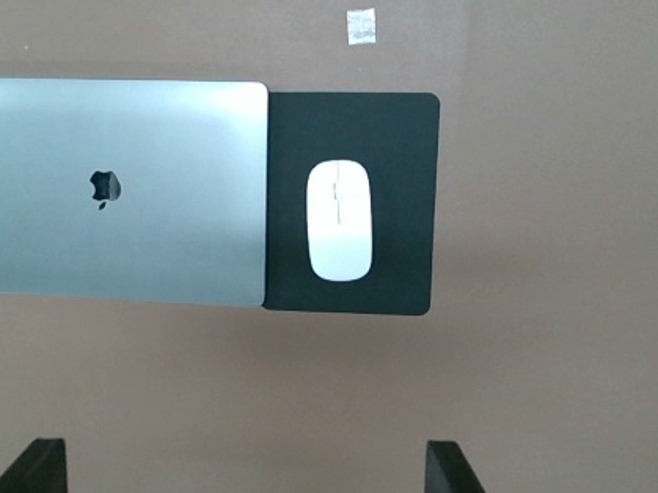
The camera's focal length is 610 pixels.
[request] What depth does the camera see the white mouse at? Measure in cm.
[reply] 55.5 centimetres.
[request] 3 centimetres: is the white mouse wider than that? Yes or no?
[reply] Yes.
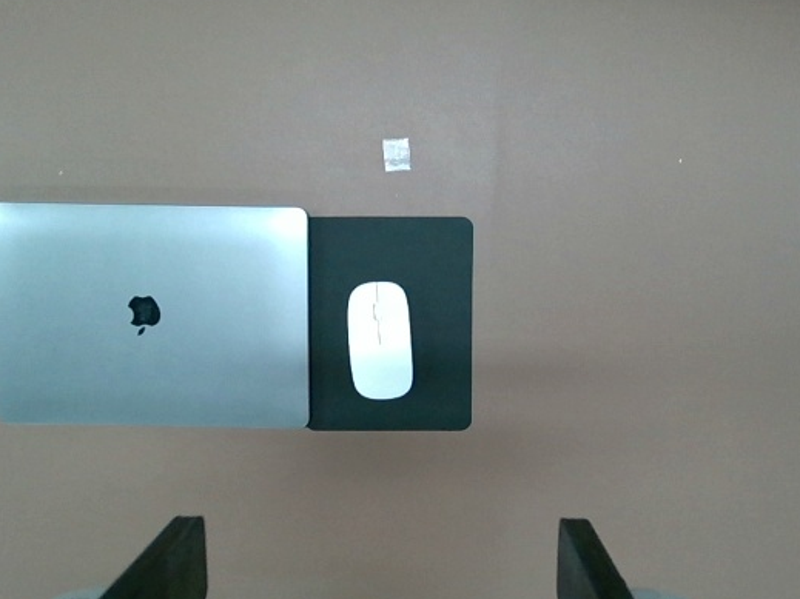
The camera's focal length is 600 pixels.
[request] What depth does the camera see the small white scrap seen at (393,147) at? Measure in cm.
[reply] 54.8 centimetres.
